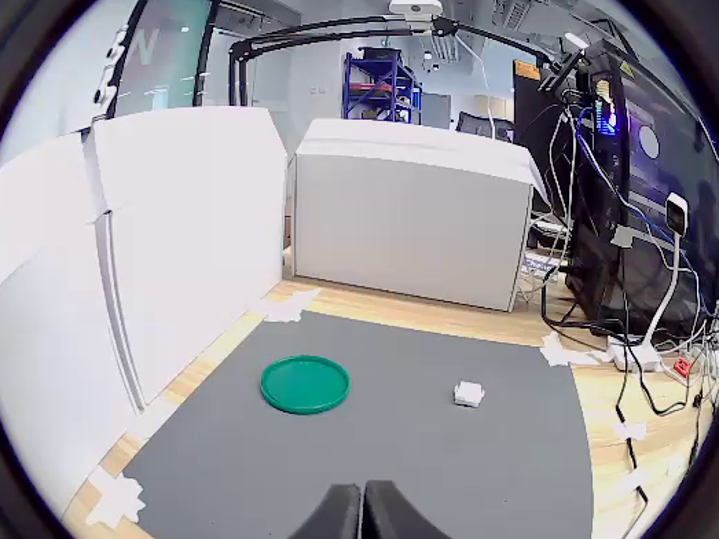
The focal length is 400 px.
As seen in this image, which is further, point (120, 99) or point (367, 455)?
point (120, 99)

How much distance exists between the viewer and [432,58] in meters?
4.822

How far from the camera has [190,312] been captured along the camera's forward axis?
1.220 ft

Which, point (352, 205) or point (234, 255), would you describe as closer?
point (234, 255)

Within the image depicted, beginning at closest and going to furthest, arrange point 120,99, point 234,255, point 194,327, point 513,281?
point 194,327, point 234,255, point 513,281, point 120,99

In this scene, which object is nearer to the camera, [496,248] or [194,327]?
[194,327]

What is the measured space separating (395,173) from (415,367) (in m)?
0.255

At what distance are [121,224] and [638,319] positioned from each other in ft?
2.232

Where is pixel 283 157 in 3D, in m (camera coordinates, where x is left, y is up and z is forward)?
(0.109, 0.163, 0.537)

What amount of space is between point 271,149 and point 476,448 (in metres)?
0.441

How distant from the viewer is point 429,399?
35.2 centimetres

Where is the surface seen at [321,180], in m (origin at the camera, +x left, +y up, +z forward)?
(0.054, 0.126, 0.546)

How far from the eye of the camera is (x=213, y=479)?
234 mm

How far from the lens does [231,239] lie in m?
0.435

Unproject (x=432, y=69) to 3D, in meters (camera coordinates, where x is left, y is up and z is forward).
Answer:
(-1.082, 2.991, 4.896)

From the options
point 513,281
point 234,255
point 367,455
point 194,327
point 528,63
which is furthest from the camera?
point 528,63

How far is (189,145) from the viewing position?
1.071ft

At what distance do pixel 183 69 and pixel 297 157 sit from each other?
102.42 inches

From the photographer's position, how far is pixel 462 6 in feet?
12.792

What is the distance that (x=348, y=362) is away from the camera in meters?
0.409

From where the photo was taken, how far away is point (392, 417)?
0.329 m

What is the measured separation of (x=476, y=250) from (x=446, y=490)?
0.348 metres

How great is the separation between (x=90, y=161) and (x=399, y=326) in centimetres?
41.4
